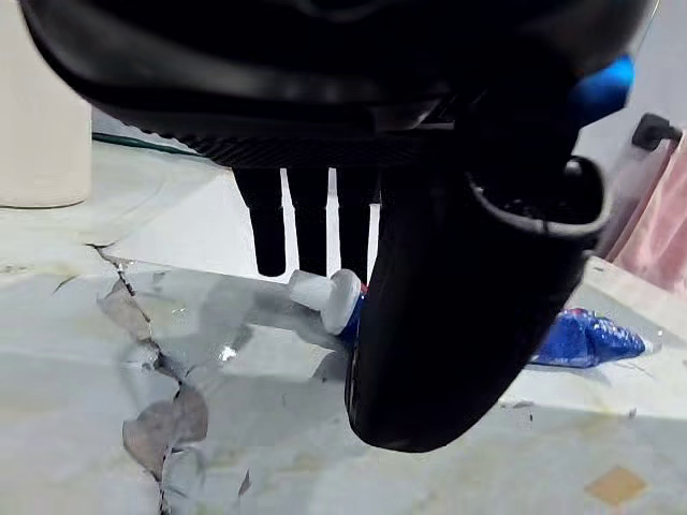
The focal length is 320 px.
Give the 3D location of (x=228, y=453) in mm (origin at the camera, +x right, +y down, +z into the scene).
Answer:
(-53, 74, 133)

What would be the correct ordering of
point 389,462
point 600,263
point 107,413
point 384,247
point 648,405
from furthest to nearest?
point 600,263
point 648,405
point 389,462
point 107,413
point 384,247

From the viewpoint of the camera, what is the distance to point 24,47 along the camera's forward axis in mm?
165

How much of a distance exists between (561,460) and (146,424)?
19.4 centimetres

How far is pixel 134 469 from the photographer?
5.07 inches

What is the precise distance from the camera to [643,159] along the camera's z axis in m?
0.657

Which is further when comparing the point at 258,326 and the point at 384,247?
the point at 258,326

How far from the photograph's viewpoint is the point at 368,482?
152 mm

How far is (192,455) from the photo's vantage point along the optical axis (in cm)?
13.1

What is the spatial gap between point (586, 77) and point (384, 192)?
3.4cm

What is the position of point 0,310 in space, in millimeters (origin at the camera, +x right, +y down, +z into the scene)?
(-141, 15, 126)

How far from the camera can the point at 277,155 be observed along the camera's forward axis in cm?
7.0

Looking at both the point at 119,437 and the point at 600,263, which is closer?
the point at 119,437

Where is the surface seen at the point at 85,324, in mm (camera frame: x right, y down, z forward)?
(-108, 21, 129)

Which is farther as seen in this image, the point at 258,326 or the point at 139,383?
the point at 258,326

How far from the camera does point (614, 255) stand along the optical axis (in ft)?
2.174

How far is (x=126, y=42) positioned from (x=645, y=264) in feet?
2.952

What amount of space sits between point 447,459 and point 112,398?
142 millimetres

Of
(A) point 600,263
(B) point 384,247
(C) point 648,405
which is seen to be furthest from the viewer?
(A) point 600,263

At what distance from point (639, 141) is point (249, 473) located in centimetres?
84.7

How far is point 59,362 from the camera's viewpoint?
0.112 meters

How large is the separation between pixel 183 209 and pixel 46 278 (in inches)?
5.84

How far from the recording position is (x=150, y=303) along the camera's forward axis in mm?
150
